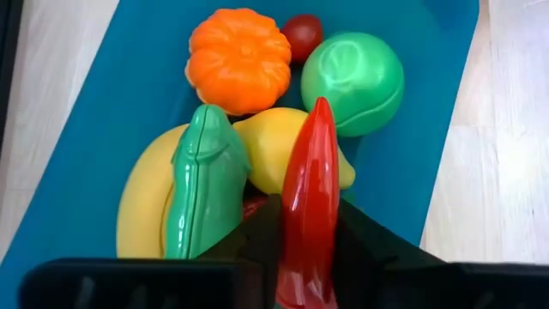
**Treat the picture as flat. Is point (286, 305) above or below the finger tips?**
below

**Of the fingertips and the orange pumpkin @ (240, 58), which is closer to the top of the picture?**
the orange pumpkin @ (240, 58)

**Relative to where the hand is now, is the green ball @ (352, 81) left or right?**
right

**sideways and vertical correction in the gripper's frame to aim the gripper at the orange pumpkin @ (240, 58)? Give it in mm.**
27 millimeters left, 54 millimeters up

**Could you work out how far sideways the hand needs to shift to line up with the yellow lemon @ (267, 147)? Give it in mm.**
14 millimeters left

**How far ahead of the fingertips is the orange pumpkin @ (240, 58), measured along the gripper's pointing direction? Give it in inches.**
1.4 inches

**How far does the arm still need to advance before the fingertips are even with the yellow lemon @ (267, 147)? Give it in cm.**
1.7 centimeters

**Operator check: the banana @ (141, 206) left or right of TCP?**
left

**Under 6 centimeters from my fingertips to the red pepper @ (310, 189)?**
yep

